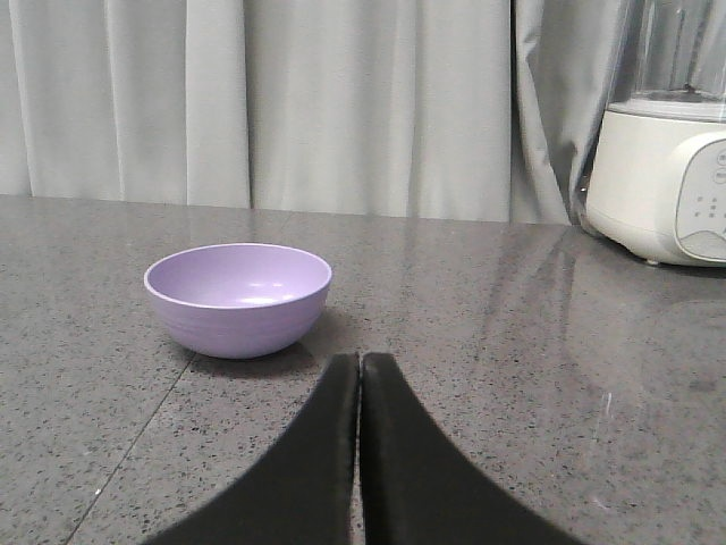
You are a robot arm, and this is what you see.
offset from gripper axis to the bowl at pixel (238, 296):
9.9cm left; 13.0cm down
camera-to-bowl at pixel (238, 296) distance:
46.8cm
